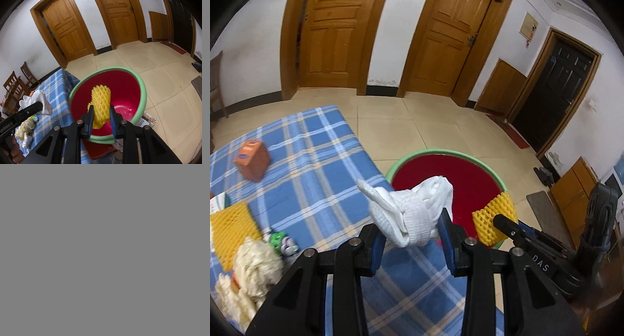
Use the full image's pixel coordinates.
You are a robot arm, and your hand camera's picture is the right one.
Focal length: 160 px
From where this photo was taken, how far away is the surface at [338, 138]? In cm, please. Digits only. 25.4
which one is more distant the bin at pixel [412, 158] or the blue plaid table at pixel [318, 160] bin
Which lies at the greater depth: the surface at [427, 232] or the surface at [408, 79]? surface at [408, 79]
